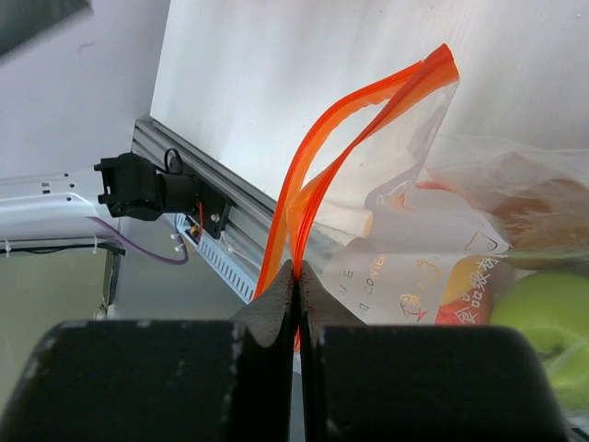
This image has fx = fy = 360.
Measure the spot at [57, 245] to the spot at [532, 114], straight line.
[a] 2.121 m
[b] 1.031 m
[b] 1.031 m
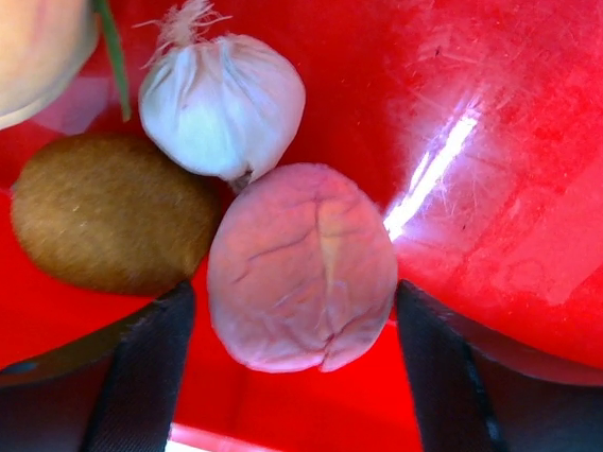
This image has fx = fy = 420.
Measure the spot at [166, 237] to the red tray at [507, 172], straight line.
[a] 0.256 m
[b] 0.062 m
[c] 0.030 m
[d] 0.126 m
[d] 0.126 m
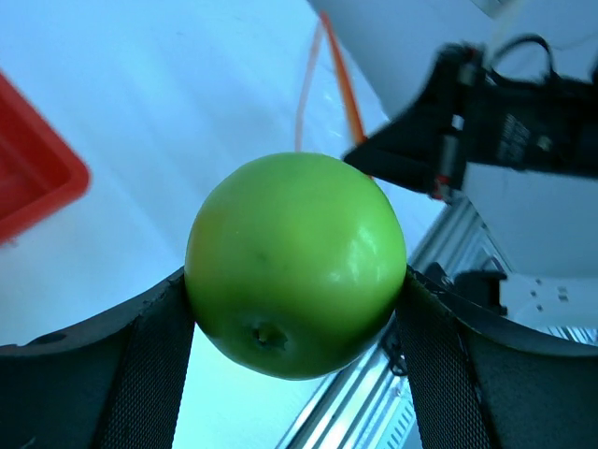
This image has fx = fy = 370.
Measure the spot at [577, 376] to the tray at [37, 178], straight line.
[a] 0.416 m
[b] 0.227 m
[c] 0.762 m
[a] 0.416 m
